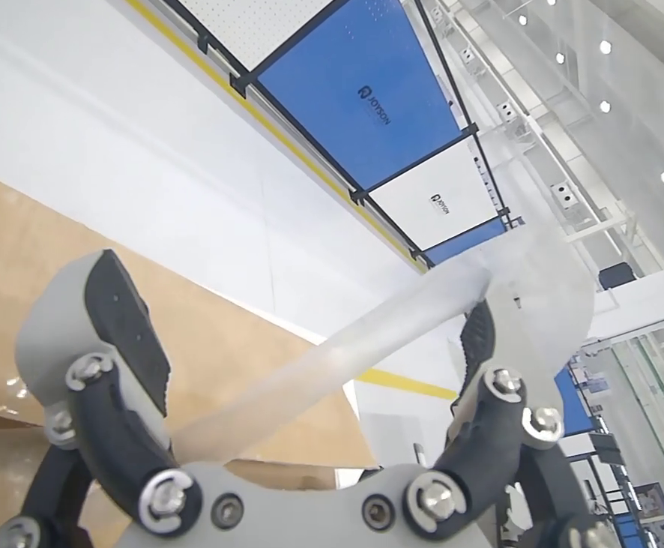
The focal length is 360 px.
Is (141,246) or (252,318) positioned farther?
(141,246)

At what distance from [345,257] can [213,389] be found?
240.0cm

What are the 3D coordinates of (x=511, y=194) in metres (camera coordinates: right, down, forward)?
(4.209, -1.875, 8.601)

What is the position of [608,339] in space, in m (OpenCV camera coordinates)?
(4.922, 1.167, 6.590)

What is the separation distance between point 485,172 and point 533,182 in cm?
622.4

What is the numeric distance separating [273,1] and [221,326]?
7.160 ft

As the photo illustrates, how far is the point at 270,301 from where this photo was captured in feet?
5.285

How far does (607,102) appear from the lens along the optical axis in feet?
27.894

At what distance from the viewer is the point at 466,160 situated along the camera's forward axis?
123.89 inches

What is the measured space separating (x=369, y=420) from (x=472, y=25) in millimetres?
10931

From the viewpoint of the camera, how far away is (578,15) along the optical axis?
8.244 meters

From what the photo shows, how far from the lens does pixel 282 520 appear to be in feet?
0.218

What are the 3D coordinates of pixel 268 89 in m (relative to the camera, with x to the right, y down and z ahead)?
(-0.409, -1.207, 2.252)

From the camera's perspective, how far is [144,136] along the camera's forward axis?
1.317 m

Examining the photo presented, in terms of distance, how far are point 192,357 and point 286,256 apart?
1691 mm

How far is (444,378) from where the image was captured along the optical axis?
3.478 m

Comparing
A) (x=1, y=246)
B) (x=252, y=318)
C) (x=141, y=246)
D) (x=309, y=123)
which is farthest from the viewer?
(x=309, y=123)

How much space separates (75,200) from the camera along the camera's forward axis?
971 millimetres

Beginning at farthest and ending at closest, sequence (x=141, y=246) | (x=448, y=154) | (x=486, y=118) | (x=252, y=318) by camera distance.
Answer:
(x=486, y=118)
(x=448, y=154)
(x=141, y=246)
(x=252, y=318)

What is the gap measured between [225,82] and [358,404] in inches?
80.40

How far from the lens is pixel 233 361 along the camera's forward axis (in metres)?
0.249

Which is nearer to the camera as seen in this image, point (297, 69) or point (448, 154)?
point (297, 69)
